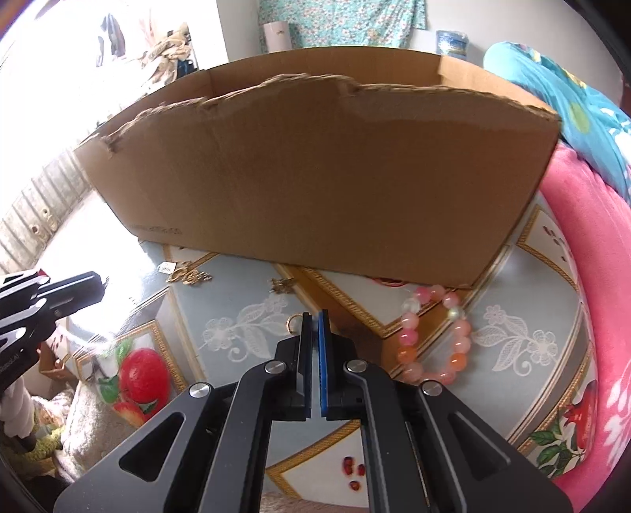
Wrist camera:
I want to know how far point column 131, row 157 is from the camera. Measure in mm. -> Its depth is about 103 mm.
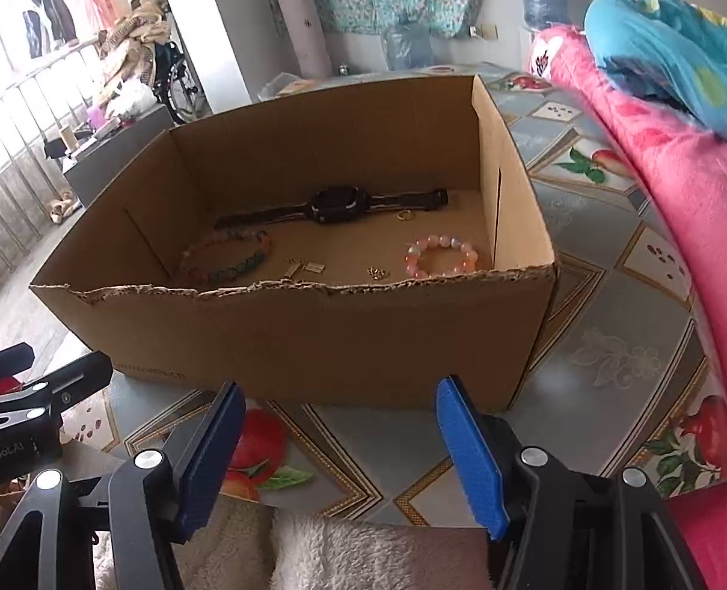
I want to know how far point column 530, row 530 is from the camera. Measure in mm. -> Its depth is about 52 mm.
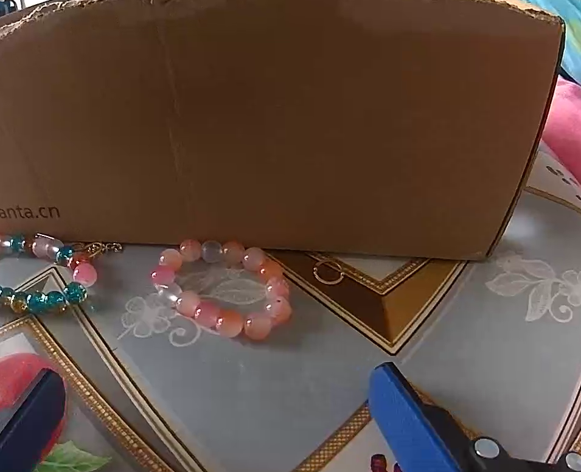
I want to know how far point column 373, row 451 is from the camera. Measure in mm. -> Its depth is about 103 mm.
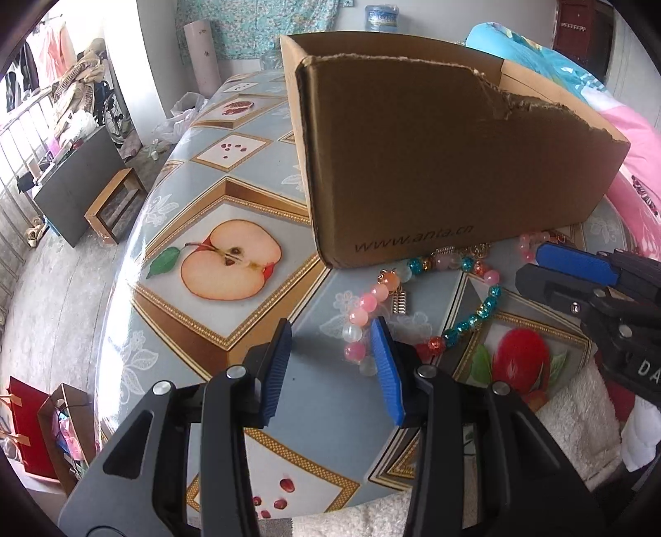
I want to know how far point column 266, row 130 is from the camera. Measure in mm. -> Its depth is about 258 mm.
